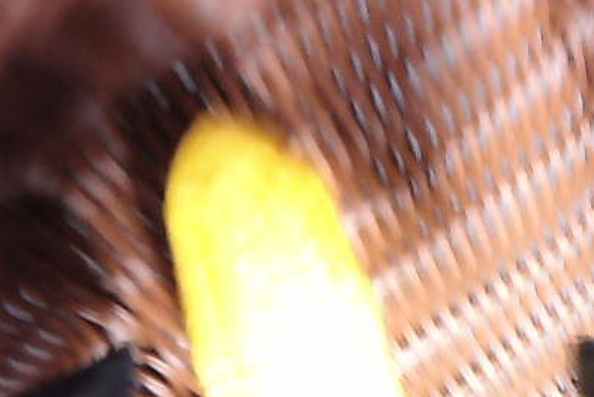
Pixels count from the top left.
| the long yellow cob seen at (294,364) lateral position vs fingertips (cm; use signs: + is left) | +1.5 |
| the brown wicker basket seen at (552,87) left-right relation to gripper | right |
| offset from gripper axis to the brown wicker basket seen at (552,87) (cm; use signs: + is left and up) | [-5.9, +3.9] |
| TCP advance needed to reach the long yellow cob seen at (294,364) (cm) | 2.4 |
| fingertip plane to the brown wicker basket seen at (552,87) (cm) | 9.0 |
